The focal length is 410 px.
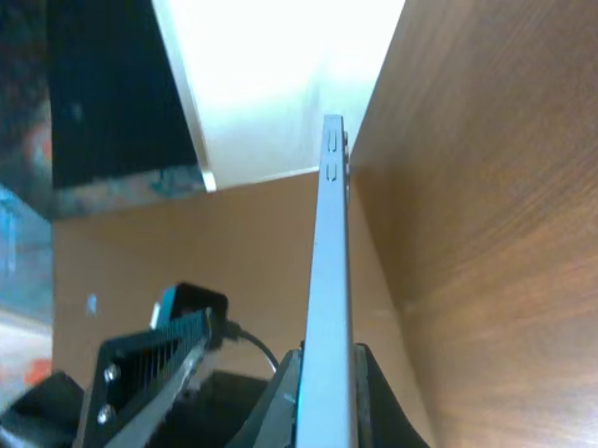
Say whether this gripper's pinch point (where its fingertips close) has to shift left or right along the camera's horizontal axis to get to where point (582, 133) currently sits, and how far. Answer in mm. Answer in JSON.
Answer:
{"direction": "right", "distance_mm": 261}

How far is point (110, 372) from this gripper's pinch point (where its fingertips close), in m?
0.151

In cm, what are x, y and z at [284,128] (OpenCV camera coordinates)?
(-3.1, -21.1, 89.9)

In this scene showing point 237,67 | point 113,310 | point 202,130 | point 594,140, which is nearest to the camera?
point 594,140

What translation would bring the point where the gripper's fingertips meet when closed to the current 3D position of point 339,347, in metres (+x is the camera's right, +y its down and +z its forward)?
(0.003, -0.012, -0.021)

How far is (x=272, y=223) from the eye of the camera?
3.327 feet

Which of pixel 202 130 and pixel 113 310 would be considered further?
pixel 113 310

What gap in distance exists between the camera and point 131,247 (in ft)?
3.213

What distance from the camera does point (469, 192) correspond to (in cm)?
56.2

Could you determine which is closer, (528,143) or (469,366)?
(528,143)

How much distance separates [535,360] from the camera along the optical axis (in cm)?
48.2

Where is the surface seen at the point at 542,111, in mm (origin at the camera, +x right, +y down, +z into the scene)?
(253, -117, 405)

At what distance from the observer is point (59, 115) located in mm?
1098

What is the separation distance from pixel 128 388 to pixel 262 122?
28.54 inches

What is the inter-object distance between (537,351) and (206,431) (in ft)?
1.376

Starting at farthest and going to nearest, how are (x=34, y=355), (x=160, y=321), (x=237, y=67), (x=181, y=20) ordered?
1. (x=34, y=355)
2. (x=237, y=67)
3. (x=181, y=20)
4. (x=160, y=321)

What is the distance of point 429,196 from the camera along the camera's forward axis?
0.682 meters

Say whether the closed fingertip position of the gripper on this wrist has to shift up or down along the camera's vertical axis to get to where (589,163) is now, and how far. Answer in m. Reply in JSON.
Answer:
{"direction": "up", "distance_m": 0.091}

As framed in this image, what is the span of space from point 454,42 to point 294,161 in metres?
0.553

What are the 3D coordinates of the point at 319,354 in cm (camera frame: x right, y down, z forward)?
(0.4, 2.4, 7.3)

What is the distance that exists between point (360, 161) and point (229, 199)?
34.3 centimetres

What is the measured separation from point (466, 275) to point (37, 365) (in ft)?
7.678

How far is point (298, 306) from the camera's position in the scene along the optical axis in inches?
36.76

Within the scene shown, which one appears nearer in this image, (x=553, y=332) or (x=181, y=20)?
(x=553, y=332)

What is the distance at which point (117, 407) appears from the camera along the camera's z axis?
19.8cm

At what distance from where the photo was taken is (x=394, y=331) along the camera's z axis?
90.6 cm

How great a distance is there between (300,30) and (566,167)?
46.1 centimetres
